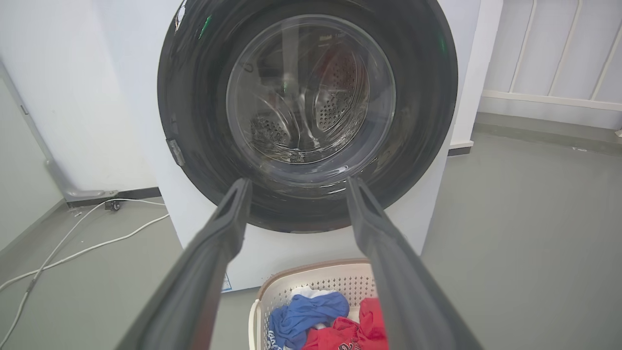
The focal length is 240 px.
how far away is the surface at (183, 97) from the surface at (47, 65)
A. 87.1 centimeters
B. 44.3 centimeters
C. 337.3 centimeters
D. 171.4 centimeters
A.
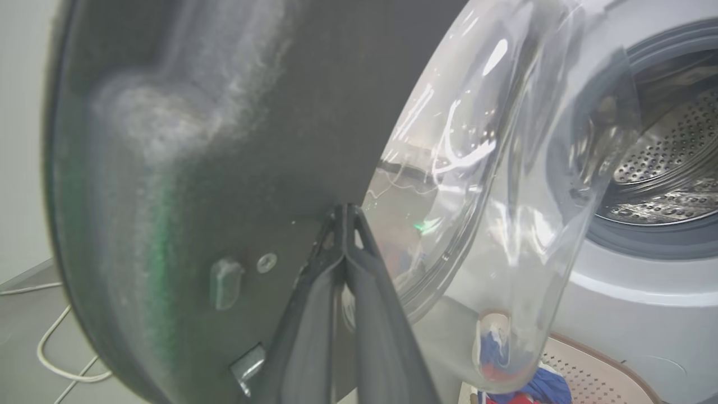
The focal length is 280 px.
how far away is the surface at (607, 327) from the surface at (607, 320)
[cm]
2.0 centimeters
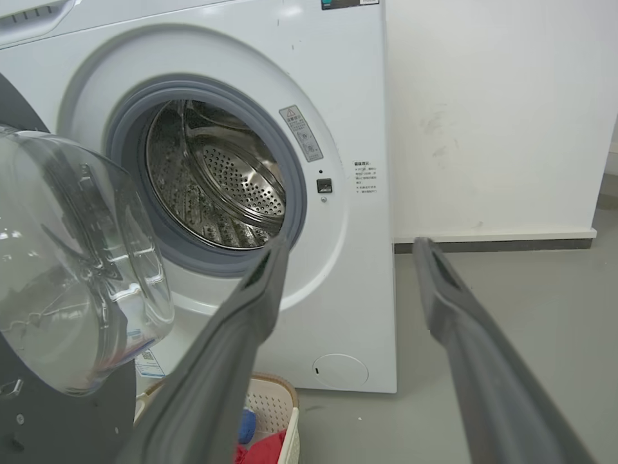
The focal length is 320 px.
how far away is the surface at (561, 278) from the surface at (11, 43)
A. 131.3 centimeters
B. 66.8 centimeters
A.
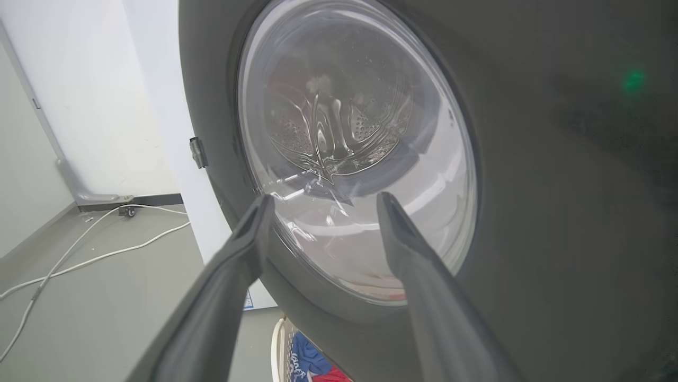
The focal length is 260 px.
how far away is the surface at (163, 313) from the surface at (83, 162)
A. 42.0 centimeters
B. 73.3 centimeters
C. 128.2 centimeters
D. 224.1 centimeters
B.
